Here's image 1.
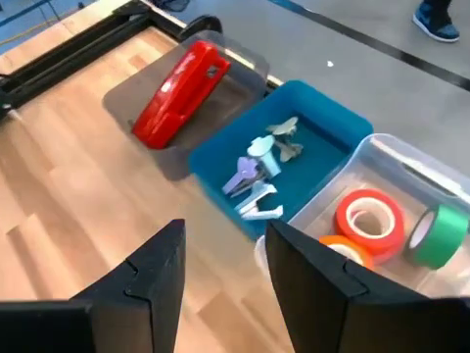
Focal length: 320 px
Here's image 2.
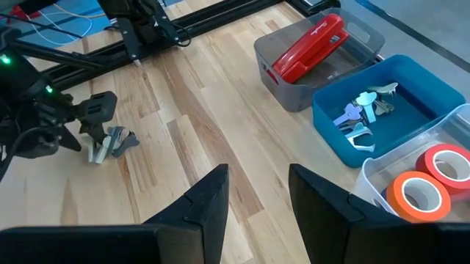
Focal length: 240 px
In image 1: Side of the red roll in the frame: right.
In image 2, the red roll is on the right.
